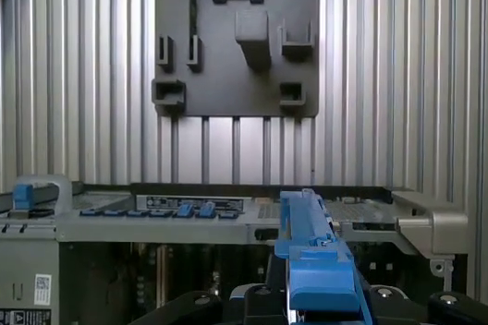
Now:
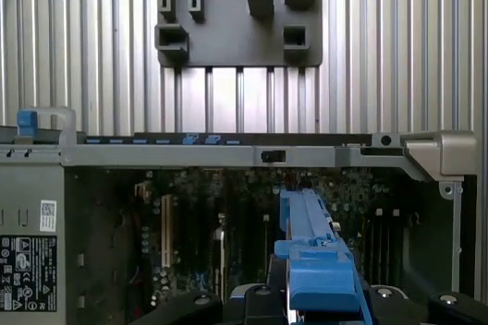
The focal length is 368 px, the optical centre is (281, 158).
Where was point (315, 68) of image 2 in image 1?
[311, 118]
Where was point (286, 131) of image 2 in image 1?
[281, 181]
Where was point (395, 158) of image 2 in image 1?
[386, 233]
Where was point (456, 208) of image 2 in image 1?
[446, 284]
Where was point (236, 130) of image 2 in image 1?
[232, 180]
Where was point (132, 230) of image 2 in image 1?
[127, 281]
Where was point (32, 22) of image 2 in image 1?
[31, 70]
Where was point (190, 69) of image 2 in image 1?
[187, 118]
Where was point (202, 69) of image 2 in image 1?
[199, 118]
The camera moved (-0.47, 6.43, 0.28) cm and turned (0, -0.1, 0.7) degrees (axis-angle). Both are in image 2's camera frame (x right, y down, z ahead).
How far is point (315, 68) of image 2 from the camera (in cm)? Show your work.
Same point in image 1: (311, 118)
Lens distortion: small
With the camera's turn undone = (311, 118) rotated by (0, 0.1, -0.7) degrees = (311, 118)
Parallax in y = 118 - 68 = 50 px
Pixels from centre = 118 - 158 = -40 px
Depth = (focal length * move down - pixels from centre * move ahead) / parallax = (368 * 6.43 - (-40) * 0.28) / 50 = (2366.24 - (-11.2)) / 50 = 2377.44 / 50 = 47.5 cm
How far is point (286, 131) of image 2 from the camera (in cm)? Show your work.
Same point in image 1: (281, 181)
Lens distortion: small
With the camera's turn undone = (281, 181) rotated by (0, 0.1, -0.7) degrees = (282, 181)
Parallax in y = 181 - 131 = 50 px
Pixels from centre = 181 - 158 = 23 px
Depth = (focal length * move down - pixels from centre * move ahead) / parallax = (368 * 6.43 - 23 * 0.28) / 50 = (2366.24 - 6.44) / 50 = 2359.8 / 50 = 47.2 cm
